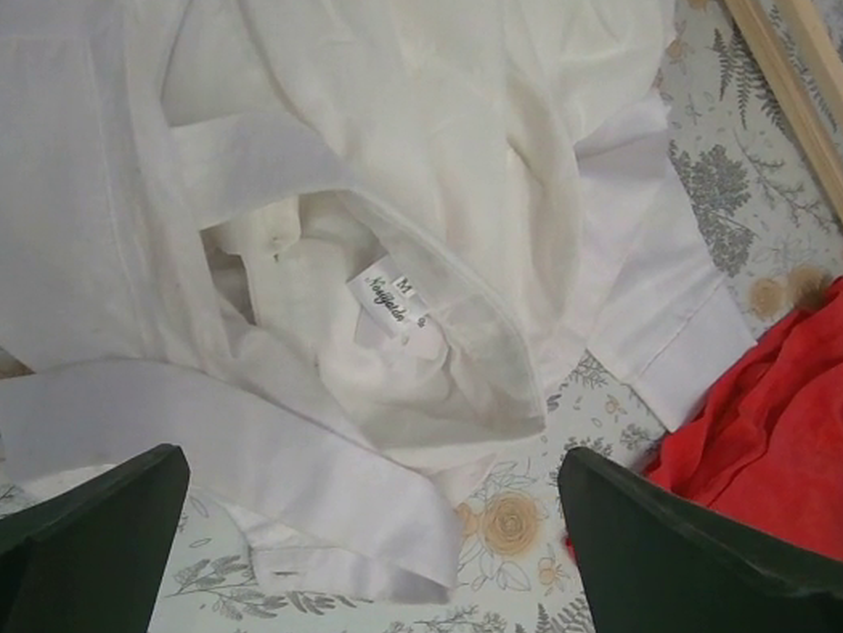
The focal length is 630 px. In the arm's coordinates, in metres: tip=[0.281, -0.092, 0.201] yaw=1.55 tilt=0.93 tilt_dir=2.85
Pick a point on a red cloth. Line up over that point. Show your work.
Red cloth: at (787, 452)
Spot straight below the gripper: (279, 425)
Gap right in the image ≈ 0.348 m
Gap up in the image ≈ -0.028 m
Image right, in the arm's axes = (cos(yaw), sin(yaw)) = (cos(1.55), sin(1.55)) = (0.021, 1.000)
Image up, in the arm's axes = (-sin(yaw), cos(yaw)) = (-1.000, 0.021)
Move = gap right × image right + gap up × image up = 0.348 × (0.021, 1.000) + (-0.028) × (-1.000, 0.021) = (0.035, 0.347) m
Target = tip + move = (0.281, -0.092) + (0.035, 0.347) = (0.316, 0.255) m
Distance to move = √(0.035² + 0.347²) = 0.349 m
Lined up before moving (within 0.02 m)? 0.349 ≥ 0.02, so no
